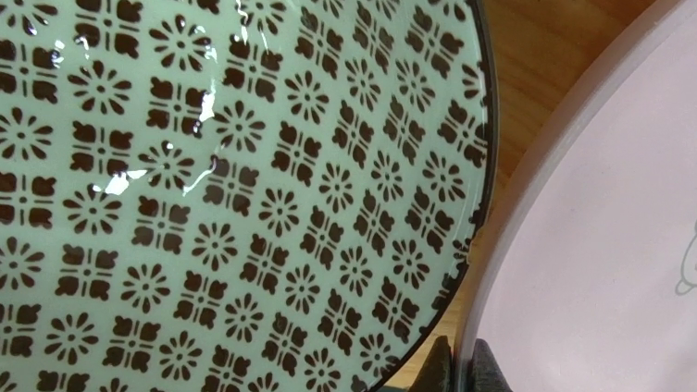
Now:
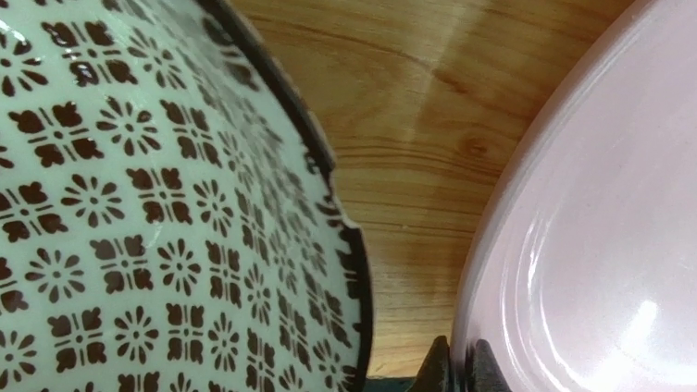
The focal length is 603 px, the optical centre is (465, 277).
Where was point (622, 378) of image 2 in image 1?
out of view
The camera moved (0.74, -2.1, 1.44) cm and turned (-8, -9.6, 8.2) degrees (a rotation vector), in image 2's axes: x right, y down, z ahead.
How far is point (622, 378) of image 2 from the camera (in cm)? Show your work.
Match in image 1: out of view, so can't triangulate
Estimated depth ≈ 18.1 cm
